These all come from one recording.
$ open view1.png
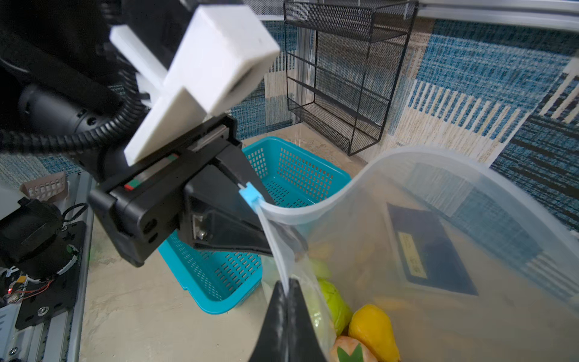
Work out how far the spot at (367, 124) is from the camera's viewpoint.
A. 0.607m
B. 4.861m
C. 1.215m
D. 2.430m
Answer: A. 0.607m
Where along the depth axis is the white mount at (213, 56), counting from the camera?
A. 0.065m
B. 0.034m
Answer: A. 0.065m
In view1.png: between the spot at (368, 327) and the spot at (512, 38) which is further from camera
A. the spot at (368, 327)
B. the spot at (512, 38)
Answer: B. the spot at (512, 38)
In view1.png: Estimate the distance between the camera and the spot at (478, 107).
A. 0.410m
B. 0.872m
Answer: A. 0.410m
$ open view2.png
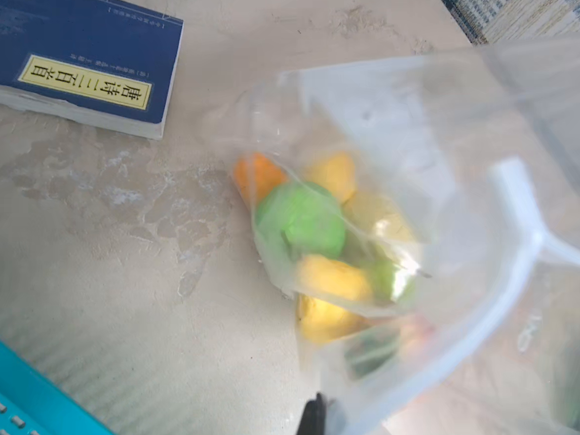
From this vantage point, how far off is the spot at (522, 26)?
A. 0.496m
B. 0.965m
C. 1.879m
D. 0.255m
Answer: A. 0.496m
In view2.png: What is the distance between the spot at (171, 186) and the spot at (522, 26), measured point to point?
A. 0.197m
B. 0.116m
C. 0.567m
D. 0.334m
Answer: C. 0.567m
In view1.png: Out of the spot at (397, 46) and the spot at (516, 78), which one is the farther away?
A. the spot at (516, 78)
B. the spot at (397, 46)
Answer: B. the spot at (397, 46)
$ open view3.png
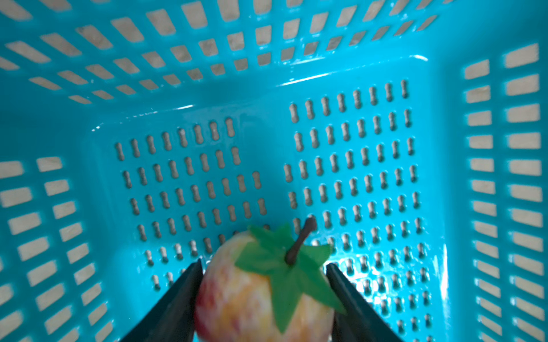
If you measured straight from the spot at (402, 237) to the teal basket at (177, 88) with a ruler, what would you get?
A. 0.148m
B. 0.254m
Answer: A. 0.148m
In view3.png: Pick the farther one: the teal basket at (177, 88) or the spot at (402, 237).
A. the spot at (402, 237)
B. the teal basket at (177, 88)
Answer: A. the spot at (402, 237)
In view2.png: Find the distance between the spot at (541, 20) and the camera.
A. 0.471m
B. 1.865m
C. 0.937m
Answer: A. 0.471m
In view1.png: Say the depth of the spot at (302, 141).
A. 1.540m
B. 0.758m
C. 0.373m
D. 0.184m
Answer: B. 0.758m
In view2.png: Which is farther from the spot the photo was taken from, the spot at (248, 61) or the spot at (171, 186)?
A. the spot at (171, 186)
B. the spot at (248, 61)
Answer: B. the spot at (248, 61)
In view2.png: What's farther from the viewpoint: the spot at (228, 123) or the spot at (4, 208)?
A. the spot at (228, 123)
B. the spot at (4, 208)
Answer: A. the spot at (228, 123)
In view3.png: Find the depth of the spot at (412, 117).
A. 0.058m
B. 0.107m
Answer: B. 0.107m
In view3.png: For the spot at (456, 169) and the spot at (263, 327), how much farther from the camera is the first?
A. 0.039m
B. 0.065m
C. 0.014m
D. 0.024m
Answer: A. 0.039m
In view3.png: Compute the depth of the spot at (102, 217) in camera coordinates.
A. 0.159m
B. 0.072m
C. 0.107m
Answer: C. 0.107m
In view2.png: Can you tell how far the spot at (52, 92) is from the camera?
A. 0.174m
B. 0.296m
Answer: B. 0.296m
